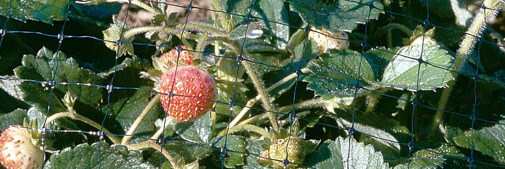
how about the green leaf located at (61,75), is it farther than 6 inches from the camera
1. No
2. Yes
2
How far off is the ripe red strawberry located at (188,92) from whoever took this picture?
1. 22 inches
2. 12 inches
2
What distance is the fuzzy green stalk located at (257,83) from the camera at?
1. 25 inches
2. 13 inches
2
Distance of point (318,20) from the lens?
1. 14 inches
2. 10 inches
1
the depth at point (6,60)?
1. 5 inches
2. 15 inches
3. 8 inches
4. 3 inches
2
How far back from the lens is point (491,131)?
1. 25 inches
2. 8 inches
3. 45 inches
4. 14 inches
4
